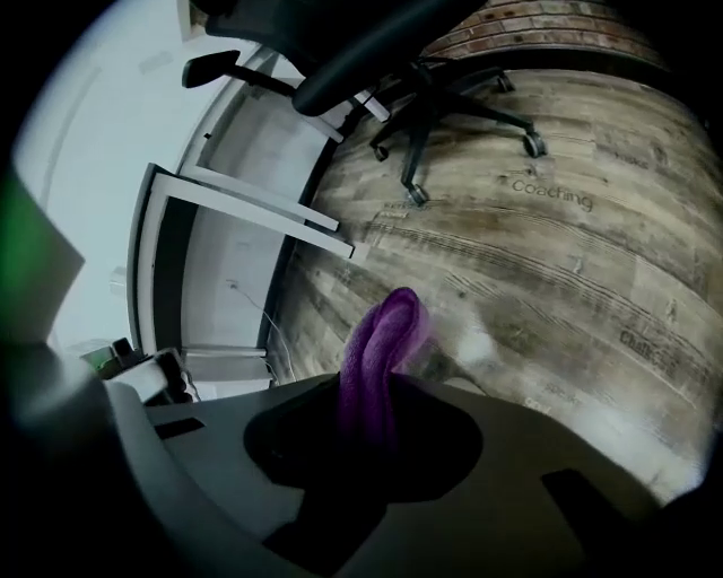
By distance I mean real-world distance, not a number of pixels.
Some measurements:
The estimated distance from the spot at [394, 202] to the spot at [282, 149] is 38.8 in.
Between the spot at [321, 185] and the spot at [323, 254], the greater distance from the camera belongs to the spot at [321, 185].
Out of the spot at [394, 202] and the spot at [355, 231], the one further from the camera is the spot at [355, 231].
